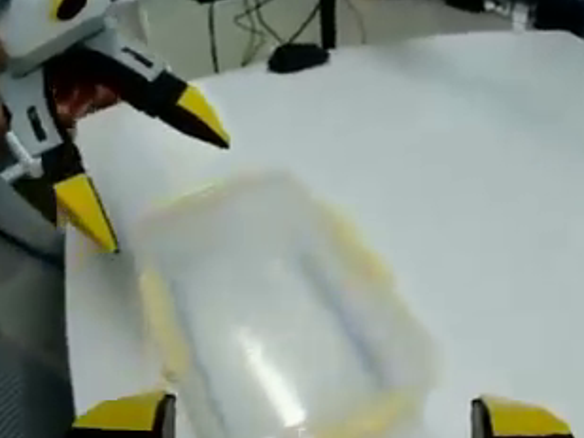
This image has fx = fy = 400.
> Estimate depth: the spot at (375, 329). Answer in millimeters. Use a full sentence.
The spot at (375, 329) appears at a camera distance of 247 mm.
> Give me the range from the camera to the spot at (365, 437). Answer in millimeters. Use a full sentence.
The depth at the spot at (365, 437) is 194 mm.
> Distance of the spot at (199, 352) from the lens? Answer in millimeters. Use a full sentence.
In this image, the depth of the spot at (199, 352) is roughly 244 mm.
